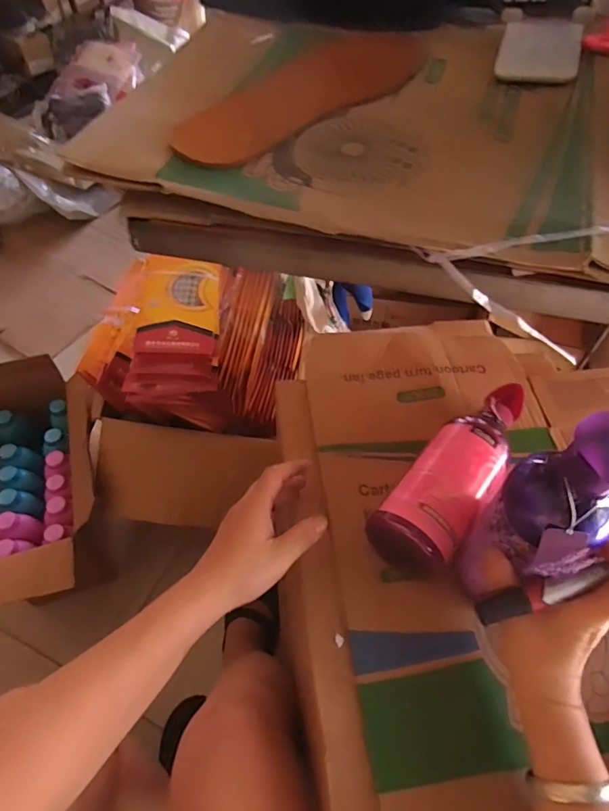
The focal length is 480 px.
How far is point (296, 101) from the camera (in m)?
0.388
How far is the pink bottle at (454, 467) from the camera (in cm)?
47.6
